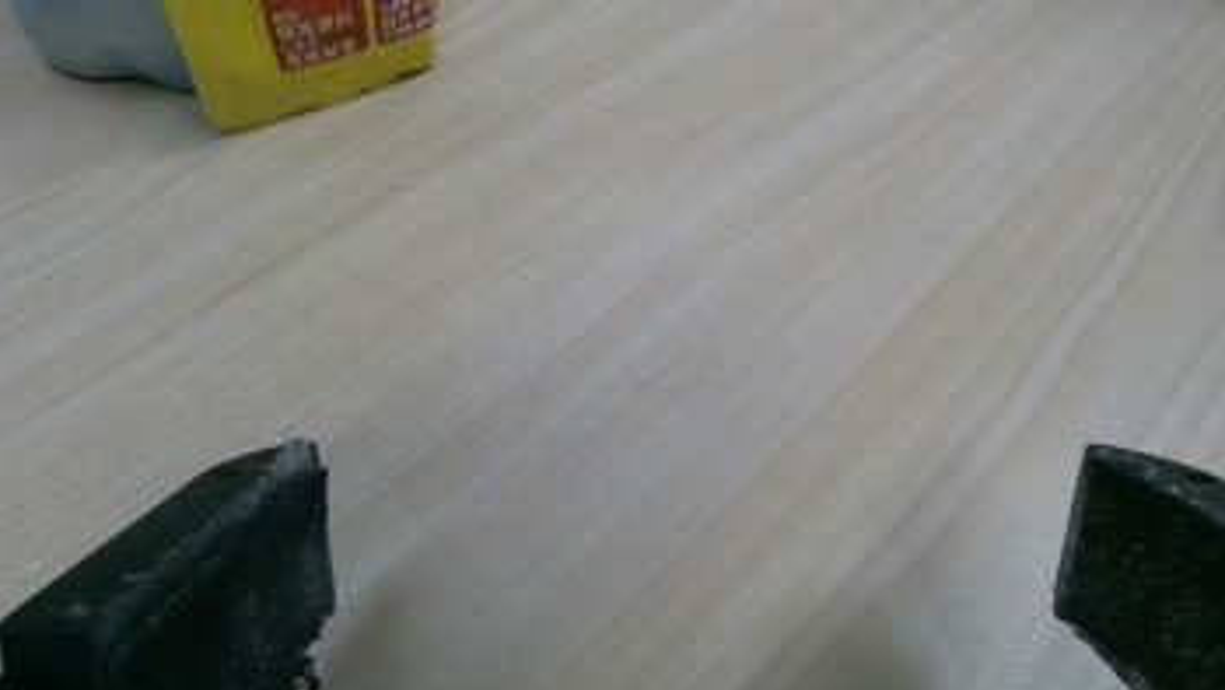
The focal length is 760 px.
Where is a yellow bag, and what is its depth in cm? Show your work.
Pixel: (285, 57)
Endpoints: (190, 64), (428, 64)
Span in the image = 428 − 190 = 238 px
True span ≈ 4.4 cm
Depth = focal length × true span ÷ span in the image = 760 × 4.4 ÷ 238 = 14.1 cm
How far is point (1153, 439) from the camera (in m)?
0.134
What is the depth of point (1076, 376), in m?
0.139
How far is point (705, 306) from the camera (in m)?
0.137
